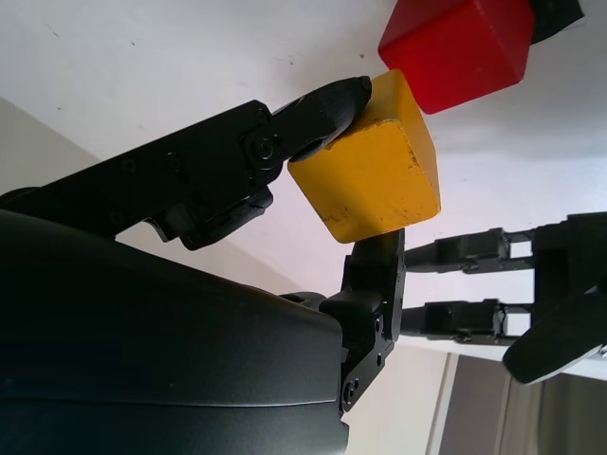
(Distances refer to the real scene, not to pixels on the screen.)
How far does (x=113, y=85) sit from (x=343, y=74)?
25.5cm

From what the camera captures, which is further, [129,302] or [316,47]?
[316,47]

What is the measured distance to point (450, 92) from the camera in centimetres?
17.1

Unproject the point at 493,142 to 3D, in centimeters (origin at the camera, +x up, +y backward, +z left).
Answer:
(5.7, -24.5, -12.0)

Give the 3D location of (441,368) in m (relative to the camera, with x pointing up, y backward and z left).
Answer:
(-0.354, -0.939, -0.329)

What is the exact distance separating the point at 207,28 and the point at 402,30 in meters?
0.166

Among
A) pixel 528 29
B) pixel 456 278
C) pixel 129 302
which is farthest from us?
pixel 456 278

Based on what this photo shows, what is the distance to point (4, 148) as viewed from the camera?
0.535 meters

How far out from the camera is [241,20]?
0.817ft

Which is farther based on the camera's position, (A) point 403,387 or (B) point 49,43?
(A) point 403,387

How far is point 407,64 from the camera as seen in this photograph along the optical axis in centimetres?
16.8

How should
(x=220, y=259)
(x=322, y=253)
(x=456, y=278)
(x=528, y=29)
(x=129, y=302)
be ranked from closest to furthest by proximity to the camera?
(x=129, y=302)
(x=528, y=29)
(x=456, y=278)
(x=322, y=253)
(x=220, y=259)

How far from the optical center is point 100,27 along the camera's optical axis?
30.8 cm

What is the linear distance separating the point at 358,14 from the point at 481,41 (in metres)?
0.096

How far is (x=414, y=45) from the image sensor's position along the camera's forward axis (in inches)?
6.21

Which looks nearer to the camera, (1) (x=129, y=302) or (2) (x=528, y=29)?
(1) (x=129, y=302)

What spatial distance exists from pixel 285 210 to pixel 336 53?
0.249 meters

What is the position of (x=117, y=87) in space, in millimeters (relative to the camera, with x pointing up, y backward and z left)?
(143, -374, 197)

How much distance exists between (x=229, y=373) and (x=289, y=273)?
2.053ft

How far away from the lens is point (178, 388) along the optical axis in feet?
0.196

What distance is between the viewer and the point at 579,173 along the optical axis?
24.1cm

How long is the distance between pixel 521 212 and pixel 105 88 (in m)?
0.413

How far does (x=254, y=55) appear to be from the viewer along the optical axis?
27.1 centimetres
